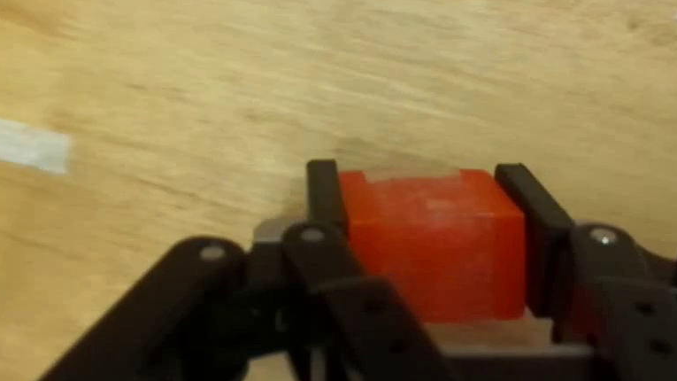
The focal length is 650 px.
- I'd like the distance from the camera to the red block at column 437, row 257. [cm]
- The red block at column 437, row 257 is at a depth of 14.3 cm.
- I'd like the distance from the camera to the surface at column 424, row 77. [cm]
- The surface at column 424, row 77 is at a depth of 19.1 cm.
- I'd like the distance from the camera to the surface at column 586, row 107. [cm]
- The surface at column 586, row 107 is at a depth of 18.8 cm.
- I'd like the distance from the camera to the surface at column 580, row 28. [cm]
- The surface at column 580, row 28 is at a depth of 18.7 cm.
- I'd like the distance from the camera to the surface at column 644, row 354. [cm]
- The surface at column 644, row 354 is at a depth of 9.0 cm.
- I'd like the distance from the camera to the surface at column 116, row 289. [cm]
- The surface at column 116, row 289 is at a depth of 20.3 cm.
